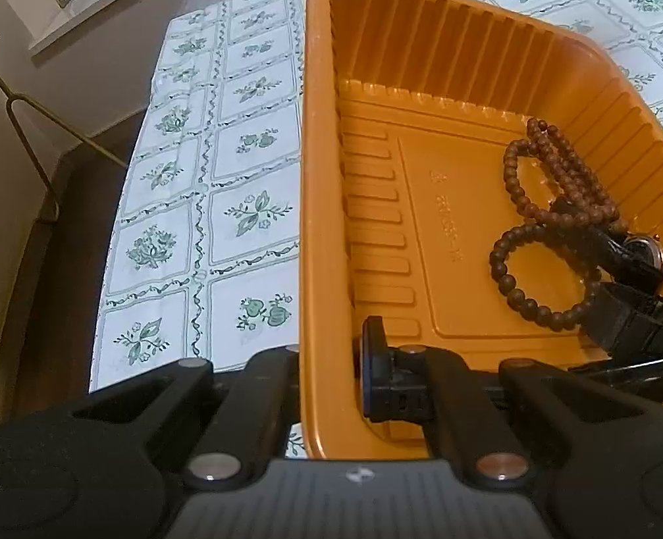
**What depth would a depth sensor at the camera report for pixel (536, 72)?**
Close to 277 mm.

**Can you tell how far pixel (266, 119) is from the camera?**
About 411 mm from the camera.

**How far does the camera sit from pixel (540, 12)?**
It's 361 mm away.

**i need the depth for pixel (51, 59)**
Close to 1243 mm.

